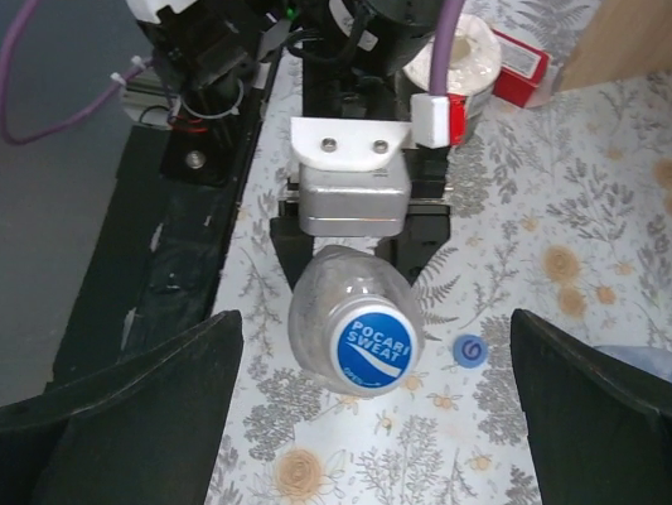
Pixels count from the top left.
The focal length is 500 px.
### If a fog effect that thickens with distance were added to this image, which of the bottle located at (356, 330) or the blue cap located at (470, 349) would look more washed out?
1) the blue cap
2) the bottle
1

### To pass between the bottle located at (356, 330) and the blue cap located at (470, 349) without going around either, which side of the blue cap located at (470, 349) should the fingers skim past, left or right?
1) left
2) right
1

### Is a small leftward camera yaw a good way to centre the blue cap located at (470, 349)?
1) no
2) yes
1

